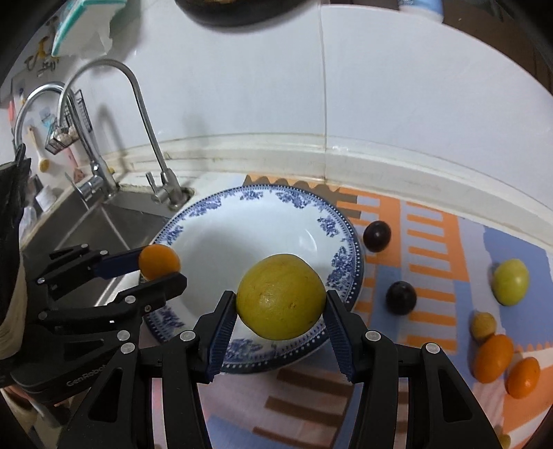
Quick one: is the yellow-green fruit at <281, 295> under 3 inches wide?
Yes.
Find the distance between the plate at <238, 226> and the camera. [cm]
Approximately 23.1 centimetres.
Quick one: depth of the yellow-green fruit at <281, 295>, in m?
Approximately 0.097 metres.
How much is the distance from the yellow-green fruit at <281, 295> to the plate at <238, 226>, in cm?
Approximately 14.7 centimetres.
